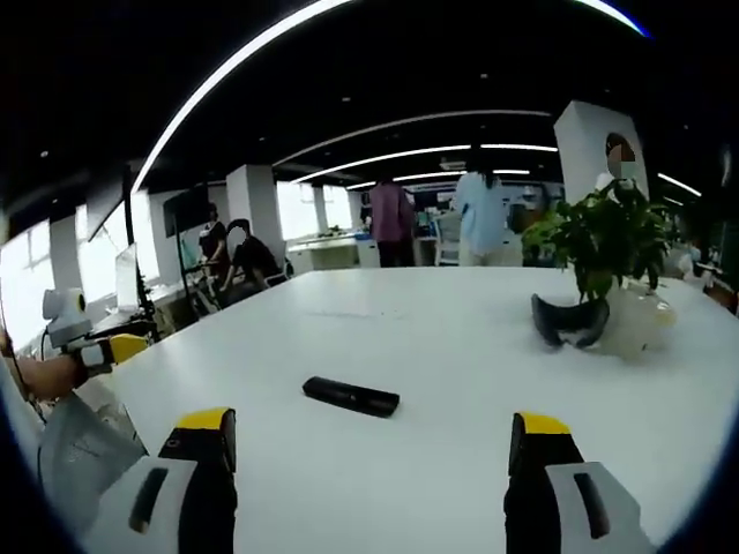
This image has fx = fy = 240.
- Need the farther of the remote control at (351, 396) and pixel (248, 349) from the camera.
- pixel (248, 349)
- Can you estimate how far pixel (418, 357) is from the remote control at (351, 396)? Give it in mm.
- 155 mm
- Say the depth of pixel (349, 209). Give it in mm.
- 4897 mm
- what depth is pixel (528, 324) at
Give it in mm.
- 460 mm
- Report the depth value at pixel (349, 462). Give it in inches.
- 9.0 in
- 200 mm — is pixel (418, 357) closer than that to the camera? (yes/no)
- no
